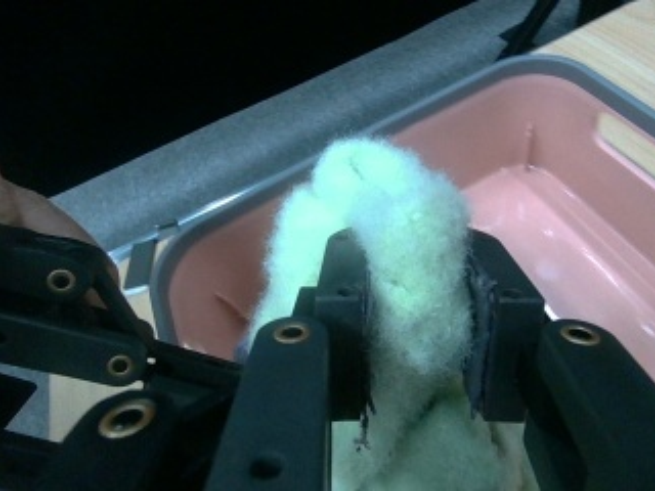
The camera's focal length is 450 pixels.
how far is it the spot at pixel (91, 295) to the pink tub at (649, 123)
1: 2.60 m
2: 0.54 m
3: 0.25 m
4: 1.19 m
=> 3: 0.25 m
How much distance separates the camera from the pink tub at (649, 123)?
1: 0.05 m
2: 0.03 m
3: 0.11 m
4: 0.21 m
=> 4: 0.21 m
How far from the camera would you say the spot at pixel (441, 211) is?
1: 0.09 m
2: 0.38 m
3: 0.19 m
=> 1: 0.09 m
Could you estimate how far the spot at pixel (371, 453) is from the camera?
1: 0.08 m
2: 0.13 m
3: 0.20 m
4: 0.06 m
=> 1: 0.08 m
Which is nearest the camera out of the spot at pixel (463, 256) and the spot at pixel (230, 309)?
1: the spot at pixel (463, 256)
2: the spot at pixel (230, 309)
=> 1: the spot at pixel (463, 256)
